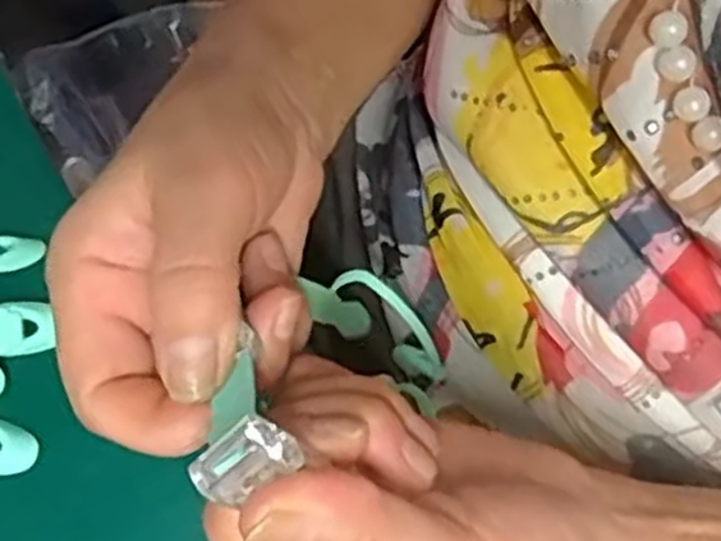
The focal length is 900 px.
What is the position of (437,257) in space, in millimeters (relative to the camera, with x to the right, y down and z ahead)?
(32, -5, 376)

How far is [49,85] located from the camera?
0.745m

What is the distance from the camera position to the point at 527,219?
305 millimetres

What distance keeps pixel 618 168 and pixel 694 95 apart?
3.9 centimetres

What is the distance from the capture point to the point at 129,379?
0.229 m

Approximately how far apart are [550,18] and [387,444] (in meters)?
0.135

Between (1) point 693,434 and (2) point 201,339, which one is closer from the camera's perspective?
(2) point 201,339

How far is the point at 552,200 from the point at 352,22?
0.090 metres

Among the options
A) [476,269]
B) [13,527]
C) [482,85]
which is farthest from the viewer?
[476,269]

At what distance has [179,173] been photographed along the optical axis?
0.739 feet

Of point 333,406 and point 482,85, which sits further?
point 482,85

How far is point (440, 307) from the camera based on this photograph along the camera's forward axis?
0.375 m

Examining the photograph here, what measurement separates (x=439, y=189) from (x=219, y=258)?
0.553 ft

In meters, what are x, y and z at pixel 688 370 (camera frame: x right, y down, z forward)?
(0.104, 0.032, 0.284)

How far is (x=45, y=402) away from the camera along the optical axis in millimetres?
295

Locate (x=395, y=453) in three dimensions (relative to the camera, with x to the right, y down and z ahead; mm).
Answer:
(8, 44, 216)

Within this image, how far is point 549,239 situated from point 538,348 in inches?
2.33

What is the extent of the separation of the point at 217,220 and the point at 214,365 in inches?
1.36

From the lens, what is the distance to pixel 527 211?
1.001ft

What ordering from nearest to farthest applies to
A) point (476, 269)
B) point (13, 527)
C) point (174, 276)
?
point (174, 276)
point (13, 527)
point (476, 269)

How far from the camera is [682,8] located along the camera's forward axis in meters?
0.231

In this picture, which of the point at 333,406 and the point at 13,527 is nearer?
the point at 333,406

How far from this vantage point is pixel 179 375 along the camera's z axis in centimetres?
21.4
